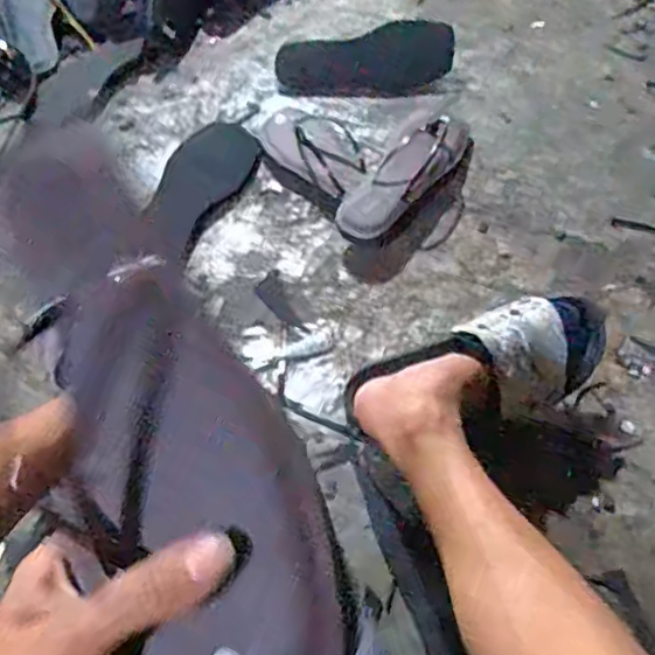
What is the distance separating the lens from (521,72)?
1052mm

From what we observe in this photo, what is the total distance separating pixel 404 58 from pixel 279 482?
905 millimetres

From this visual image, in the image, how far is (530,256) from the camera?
0.836 m

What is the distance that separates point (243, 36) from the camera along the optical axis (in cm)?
113.6

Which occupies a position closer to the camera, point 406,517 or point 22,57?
point 406,517

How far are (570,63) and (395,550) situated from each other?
794 mm

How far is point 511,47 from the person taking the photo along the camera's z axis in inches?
42.93

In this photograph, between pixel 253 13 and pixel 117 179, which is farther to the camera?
pixel 253 13

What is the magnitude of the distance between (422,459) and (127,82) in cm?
78.2

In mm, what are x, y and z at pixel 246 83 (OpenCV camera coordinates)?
(-122, -369, 1072)

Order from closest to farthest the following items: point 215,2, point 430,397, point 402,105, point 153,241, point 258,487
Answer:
point 258,487, point 430,397, point 153,241, point 402,105, point 215,2

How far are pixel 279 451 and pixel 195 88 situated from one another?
91.2cm

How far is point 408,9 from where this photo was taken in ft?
3.880

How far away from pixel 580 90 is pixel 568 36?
0.428 ft

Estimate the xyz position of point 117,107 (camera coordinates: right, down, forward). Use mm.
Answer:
(-308, -322, 1040)

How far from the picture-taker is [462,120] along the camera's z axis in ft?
3.137

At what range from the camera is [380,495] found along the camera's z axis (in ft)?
2.160

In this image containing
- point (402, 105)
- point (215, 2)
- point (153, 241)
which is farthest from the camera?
point (215, 2)

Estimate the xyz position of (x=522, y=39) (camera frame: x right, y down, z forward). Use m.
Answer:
(0.303, -0.448, 1.101)

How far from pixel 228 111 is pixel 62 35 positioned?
31.4 centimetres

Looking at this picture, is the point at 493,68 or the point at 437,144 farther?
the point at 493,68

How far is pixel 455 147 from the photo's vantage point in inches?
35.71

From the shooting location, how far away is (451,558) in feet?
1.697
